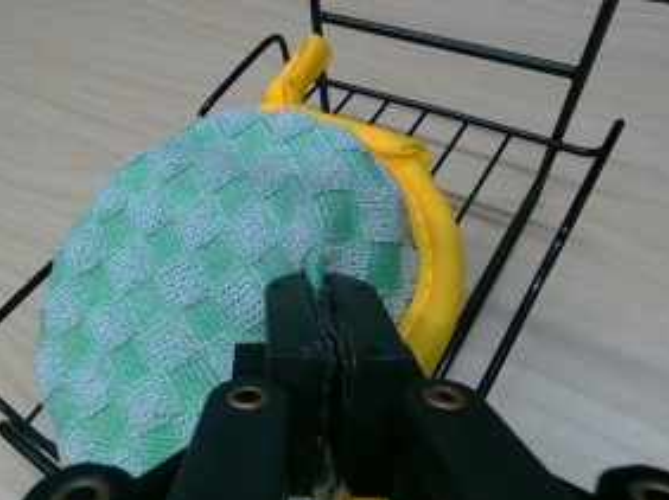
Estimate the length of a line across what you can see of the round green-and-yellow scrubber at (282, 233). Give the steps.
Physical size ≈ 12.1 cm
Opposite edges: (40, 322), (430, 180)
Size in pixels = sqrt((430 - 40)^2 + (322 - 180)^2) = 415 px
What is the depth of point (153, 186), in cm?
14.5
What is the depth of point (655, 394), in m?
0.174
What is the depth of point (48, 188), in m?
0.292
